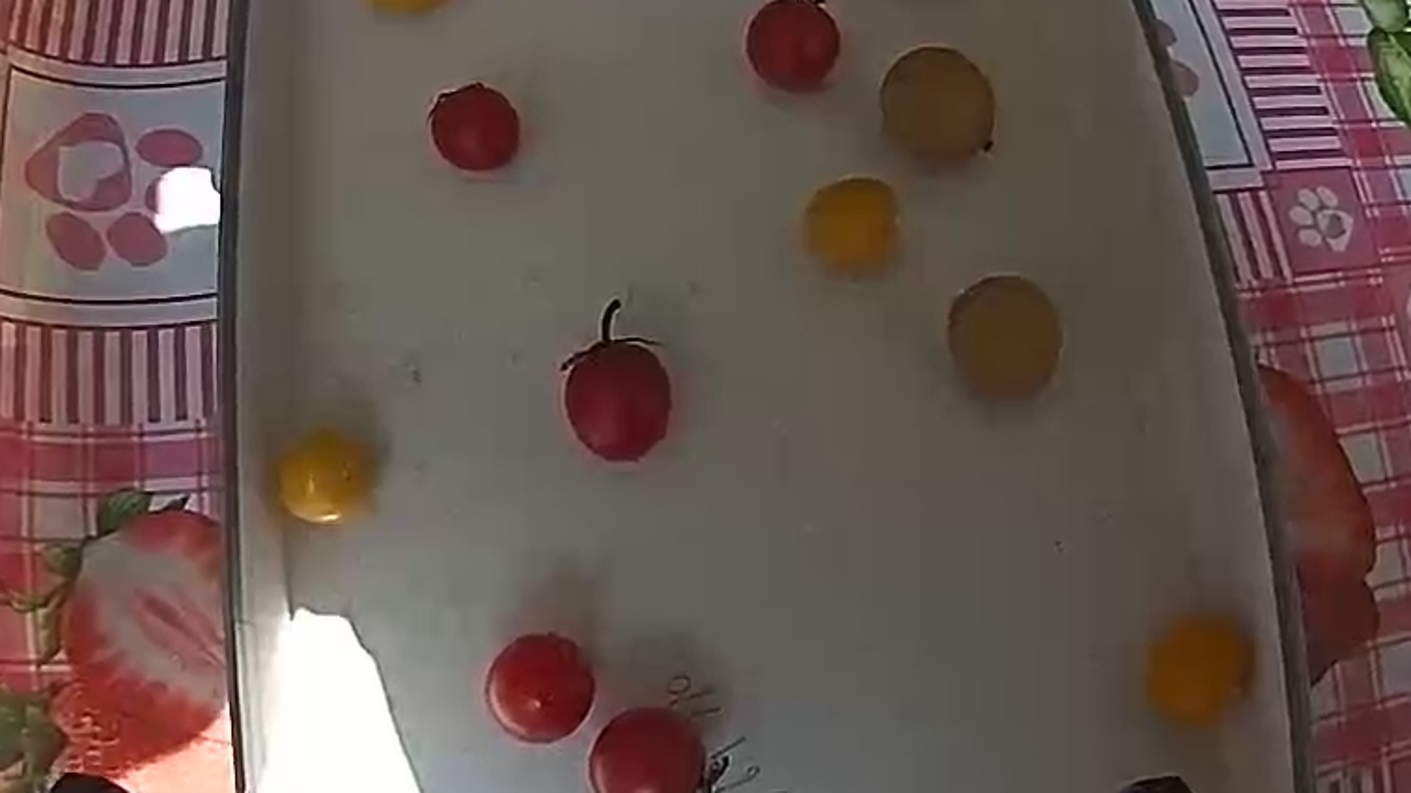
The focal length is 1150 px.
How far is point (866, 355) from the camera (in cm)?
24.8
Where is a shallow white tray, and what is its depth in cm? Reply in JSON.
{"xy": [913, 590], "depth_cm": 23.6}
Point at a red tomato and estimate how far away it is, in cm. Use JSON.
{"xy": [644, 765], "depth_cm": 21.4}
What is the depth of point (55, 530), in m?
0.237
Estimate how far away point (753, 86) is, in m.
0.264
